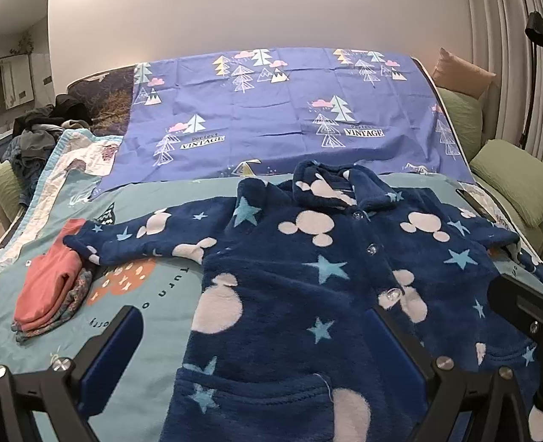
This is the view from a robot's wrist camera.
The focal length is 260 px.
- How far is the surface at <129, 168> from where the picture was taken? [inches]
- 33 in
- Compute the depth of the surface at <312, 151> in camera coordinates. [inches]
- 31 in
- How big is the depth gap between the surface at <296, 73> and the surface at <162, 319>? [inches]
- 29 in
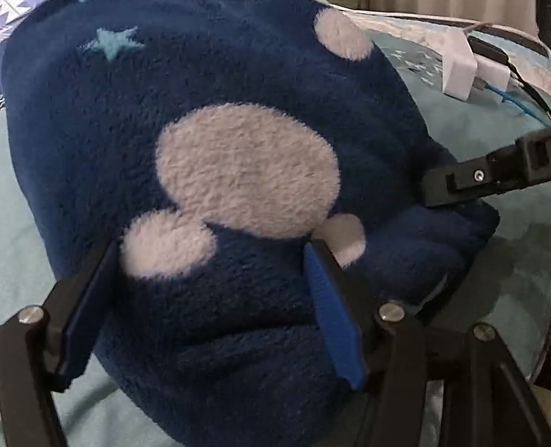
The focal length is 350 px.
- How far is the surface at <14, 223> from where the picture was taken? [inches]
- 9 in
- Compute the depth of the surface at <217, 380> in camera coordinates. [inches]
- 4 in
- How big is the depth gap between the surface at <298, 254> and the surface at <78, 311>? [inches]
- 2 in
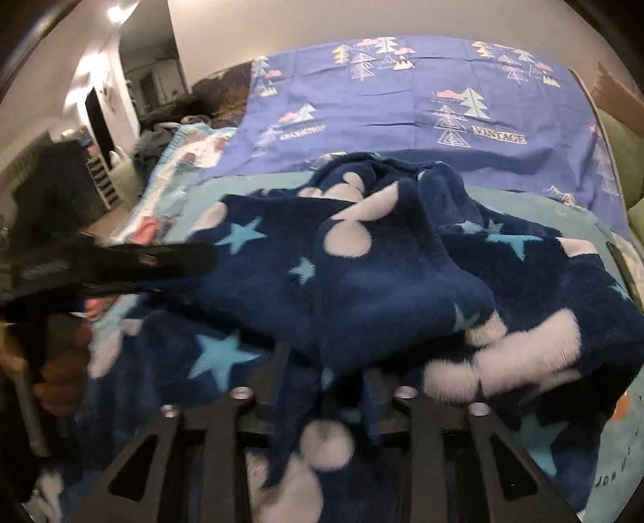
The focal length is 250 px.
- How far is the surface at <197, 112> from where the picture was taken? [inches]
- 38 in
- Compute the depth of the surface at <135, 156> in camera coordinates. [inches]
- 32 in
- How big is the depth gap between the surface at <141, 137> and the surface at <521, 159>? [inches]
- 15 in
